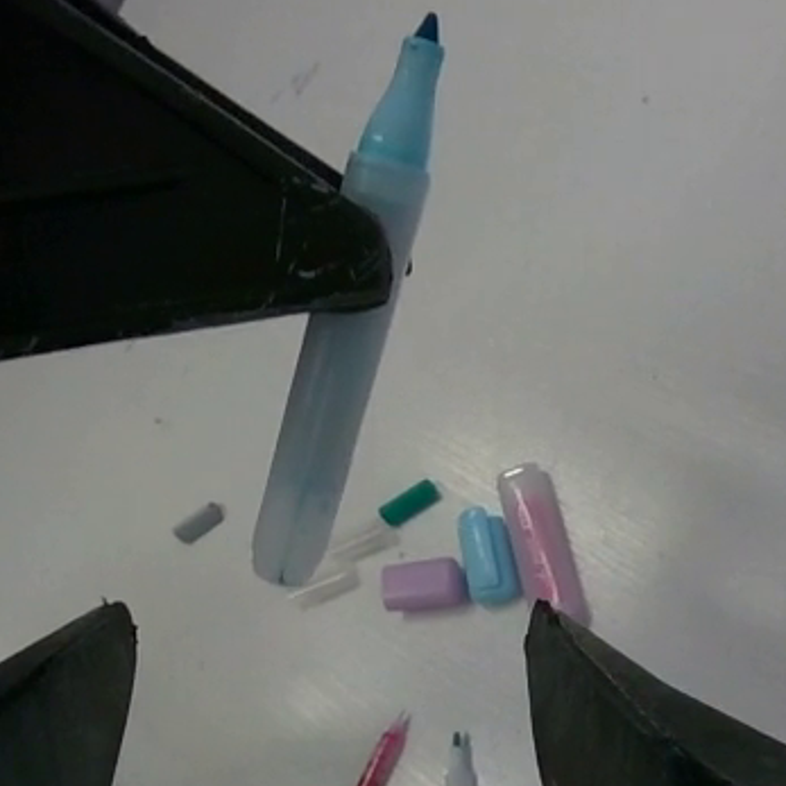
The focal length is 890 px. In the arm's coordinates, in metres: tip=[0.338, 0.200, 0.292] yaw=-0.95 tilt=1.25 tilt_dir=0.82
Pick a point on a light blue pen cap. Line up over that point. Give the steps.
Light blue pen cap: at (488, 558)
Spot straight below the gripper: (691, 742)
Error right in the image ≈ -0.081 m
Error up in the image ≈ 0.088 m
Image right, in the arm's axes = (cos(yaw), sin(yaw)) = (cos(-0.95), sin(-0.95)) = (0.582, -0.813)
Image up, in the arm's axes = (-sin(yaw), cos(yaw)) = (0.813, 0.582)
Move = error right × image right + error up × image up = -0.081 × (0.582, -0.813) + 0.088 × (0.813, 0.582) = (0.024, 0.117) m
Goal = tip + move = (0.338, 0.200) + (0.024, 0.117) = (0.362, 0.317) m
Length of the move = √(0.024² + 0.117²) = 0.119 m
Already lined up (within 0.02 m)? 0.119 ≥ 0.02, so no
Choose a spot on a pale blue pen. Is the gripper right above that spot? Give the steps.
Pale blue pen: at (388, 180)
Spot straight below the gripper: (691, 742)
Error right in the image ≈ 0.023 m (measured in the arm's xy plane; from this camera angle, the point appears left of the landing spot)
Error up in the image ≈ 0.068 m
Image right, in the arm's axes = (cos(yaw), sin(yaw)) = (cos(-0.95), sin(-0.95)) = (0.582, -0.813)
Image up, in the arm's axes = (-sin(yaw), cos(yaw)) = (0.813, 0.582)
Move = error right × image right + error up × image up = 0.023 × (0.582, -0.813) + 0.068 × (0.813, 0.582) = (0.069, 0.021) m
Goal = tip + move = (0.338, 0.200) + (0.069, 0.021) = (0.407, 0.221) m
Length of the move = √(0.069² + 0.021²) = 0.072 m
Lined up (within 0.02 m)? 0.072 ≥ 0.02, so no
